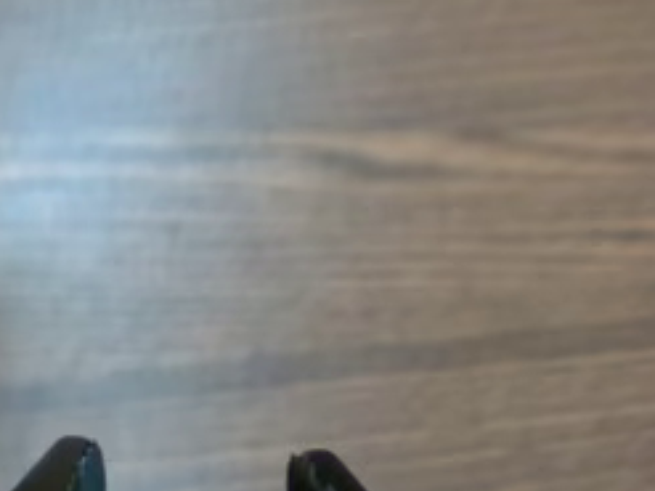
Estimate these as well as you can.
* **the spot at pixel x=460, y=65 depth estimate (centimetres):** 31.1
* **depth at the spot at pixel x=27, y=317 (centimetres):** 24.6
* **proximity winner the spot at pixel x=590, y=327 vs the spot at pixel x=327, y=192:** spot at pixel x=327, y=192
* **the spot at pixel x=420, y=141 distance from lens (centimetres):** 30.5
* **the spot at pixel x=290, y=317 depth value (centimetres):** 28.5
* **the spot at pixel x=277, y=35 z distance from camera (centimetres):** 27.8
* **Distance (the spot at pixel x=460, y=65, the spot at pixel x=27, y=317) (centimetres):** 17.2
